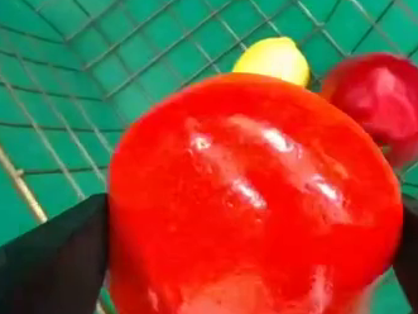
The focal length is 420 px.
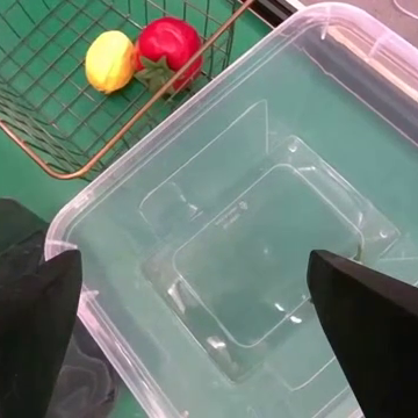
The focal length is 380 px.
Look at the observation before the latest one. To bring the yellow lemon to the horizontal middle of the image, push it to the left.
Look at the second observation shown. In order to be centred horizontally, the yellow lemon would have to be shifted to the right.
